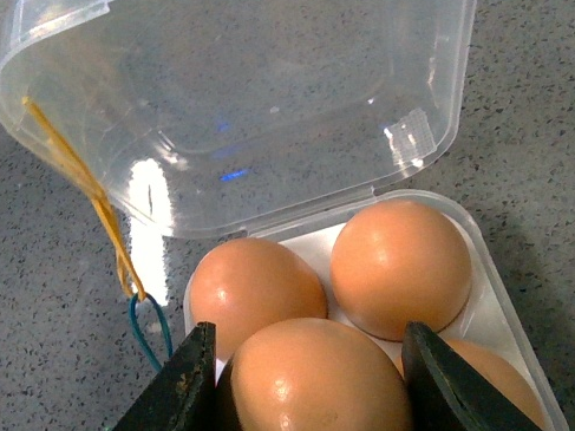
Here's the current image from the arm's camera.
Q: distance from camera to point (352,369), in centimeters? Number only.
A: 8.4
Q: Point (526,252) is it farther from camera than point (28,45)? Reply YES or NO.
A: YES.
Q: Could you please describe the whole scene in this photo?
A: A clear plastic container with its lid open sits on a dark, speckled surface, holding several brown eggs. A dark gripper at the bottom of the view is holding one of the eggs. An orange strip and a loop of teal cord are visible on the left.
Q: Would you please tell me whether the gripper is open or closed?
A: Partly open, around an object.
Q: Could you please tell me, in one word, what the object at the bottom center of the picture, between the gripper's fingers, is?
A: Egg
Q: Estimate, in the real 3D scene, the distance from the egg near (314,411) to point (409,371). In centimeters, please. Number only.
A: 2.3
